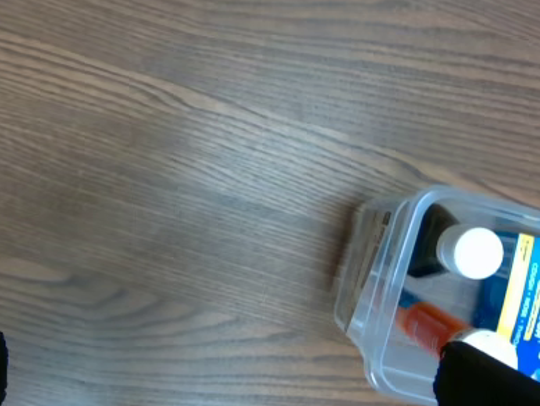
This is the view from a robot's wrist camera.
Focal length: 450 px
### Would you say the white cap at (469, 245) is less than 0.4 meters from the gripper's fingertips? Return JSON.
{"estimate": true}

### How much does the wrist need to advance for the fingertips to be even with the container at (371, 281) (metres)? Return JSON.
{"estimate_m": 0.165}

### Right or left: which way to slide the gripper toward the container? Return JSON.
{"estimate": "right"}

